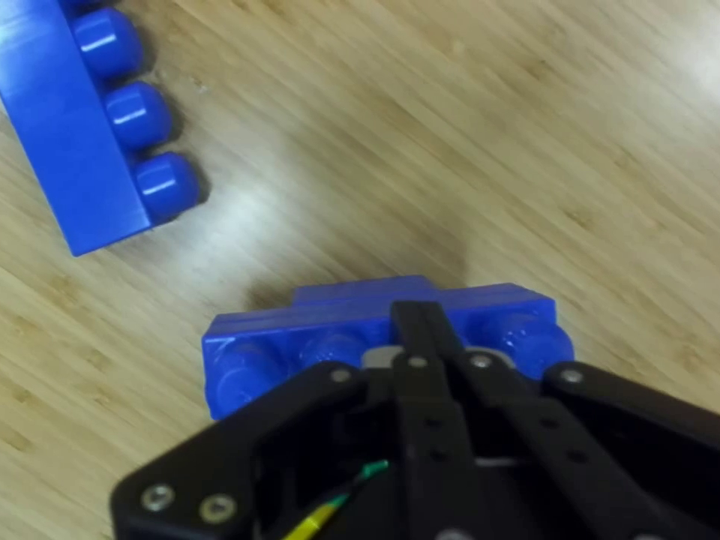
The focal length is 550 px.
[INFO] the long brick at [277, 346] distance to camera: 177 mm.
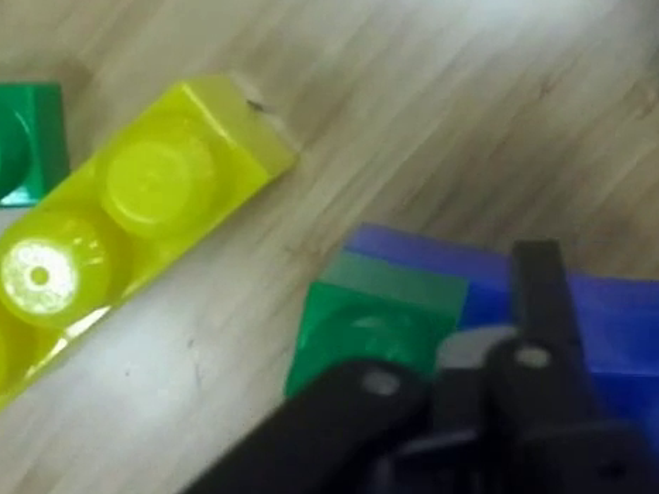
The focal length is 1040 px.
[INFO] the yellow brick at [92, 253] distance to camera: 232 mm.
